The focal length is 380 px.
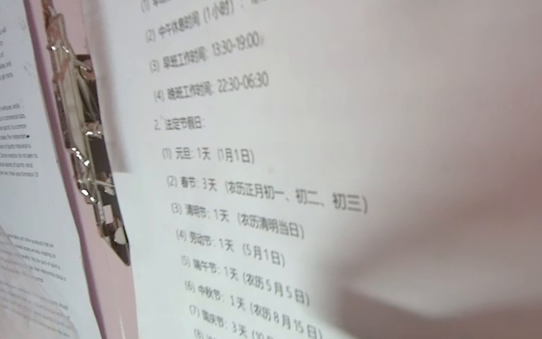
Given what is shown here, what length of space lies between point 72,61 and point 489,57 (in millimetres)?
173

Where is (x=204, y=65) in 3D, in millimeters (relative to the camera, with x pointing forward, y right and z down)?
(110, -18, -27)

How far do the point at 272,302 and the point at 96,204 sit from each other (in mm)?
112

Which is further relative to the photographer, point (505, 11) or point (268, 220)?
point (268, 220)

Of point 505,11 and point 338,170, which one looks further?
point 338,170

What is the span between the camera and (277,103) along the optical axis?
94mm

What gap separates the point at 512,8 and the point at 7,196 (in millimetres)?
303

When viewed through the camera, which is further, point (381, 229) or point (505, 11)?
point (381, 229)

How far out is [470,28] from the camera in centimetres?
6.0

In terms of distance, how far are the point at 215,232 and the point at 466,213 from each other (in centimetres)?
8.1

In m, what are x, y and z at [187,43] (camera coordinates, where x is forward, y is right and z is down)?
(0.114, -0.023, -0.034)

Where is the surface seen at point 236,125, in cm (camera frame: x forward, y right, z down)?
(10.7, -0.9, -1.1)

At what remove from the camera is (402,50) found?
6.9cm

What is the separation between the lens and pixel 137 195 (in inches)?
6.32

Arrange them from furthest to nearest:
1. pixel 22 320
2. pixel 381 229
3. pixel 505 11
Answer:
pixel 22 320
pixel 381 229
pixel 505 11

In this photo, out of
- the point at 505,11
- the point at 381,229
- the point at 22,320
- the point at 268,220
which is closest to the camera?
the point at 505,11

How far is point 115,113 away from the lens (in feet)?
0.52

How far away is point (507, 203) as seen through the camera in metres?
0.06

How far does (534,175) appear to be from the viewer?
59mm

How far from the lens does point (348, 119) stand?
0.08 m

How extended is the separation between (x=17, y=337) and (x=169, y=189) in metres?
0.28

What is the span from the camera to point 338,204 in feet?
0.29

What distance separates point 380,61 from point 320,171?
0.03 m
